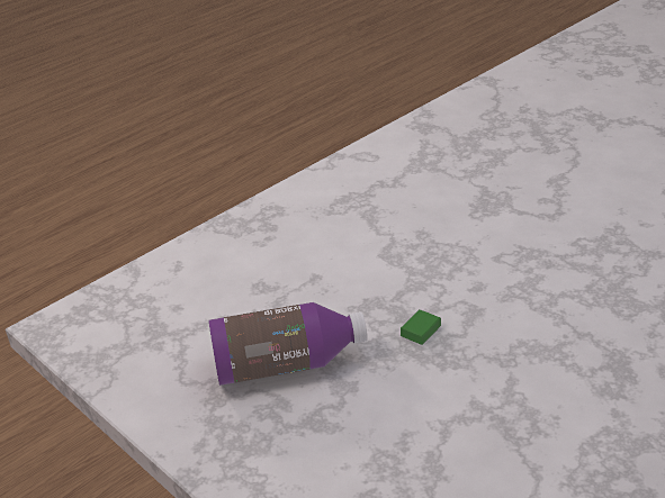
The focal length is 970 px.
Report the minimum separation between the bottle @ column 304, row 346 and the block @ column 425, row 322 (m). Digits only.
0.04

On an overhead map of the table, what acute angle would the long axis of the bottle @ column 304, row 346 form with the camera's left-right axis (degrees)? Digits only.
11

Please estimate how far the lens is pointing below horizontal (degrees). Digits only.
35

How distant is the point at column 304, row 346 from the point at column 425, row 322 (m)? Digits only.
0.14

